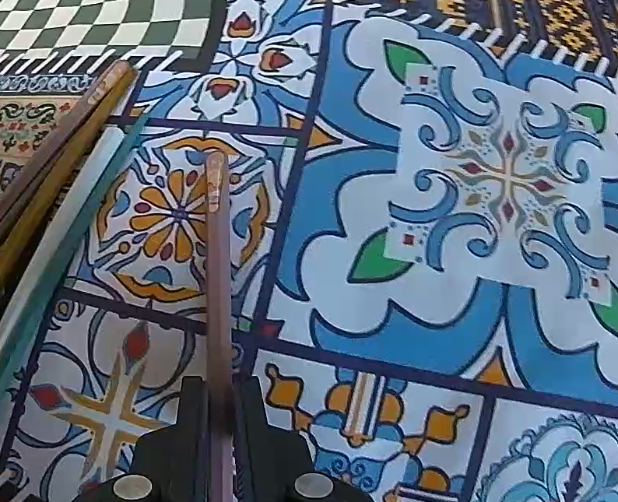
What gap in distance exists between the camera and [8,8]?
19.2cm

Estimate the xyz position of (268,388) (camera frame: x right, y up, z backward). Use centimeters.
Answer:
(-1.0, -3.6, -12.3)

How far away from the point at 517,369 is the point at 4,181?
0.184m

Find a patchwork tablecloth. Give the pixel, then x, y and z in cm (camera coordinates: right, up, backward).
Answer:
(498,165), at (6.2, 2.7, -14.4)

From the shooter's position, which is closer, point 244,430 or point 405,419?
point 244,430

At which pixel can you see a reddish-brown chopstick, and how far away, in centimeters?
(215,258), 13.1 centimeters

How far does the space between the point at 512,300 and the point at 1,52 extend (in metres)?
0.232

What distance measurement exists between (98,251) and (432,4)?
161mm

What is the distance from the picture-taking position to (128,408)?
123 millimetres

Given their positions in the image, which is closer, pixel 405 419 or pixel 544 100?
pixel 405 419

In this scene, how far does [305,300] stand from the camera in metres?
0.131

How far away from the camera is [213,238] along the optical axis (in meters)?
0.135

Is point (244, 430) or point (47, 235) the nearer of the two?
point (244, 430)

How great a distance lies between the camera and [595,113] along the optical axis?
15.3 centimetres

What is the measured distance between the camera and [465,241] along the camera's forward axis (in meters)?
0.134

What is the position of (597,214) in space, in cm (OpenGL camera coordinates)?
(9.6, 1.3, -13.8)

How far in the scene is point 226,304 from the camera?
5.02 inches

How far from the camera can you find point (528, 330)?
0.408 feet

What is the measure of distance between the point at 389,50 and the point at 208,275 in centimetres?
10.2
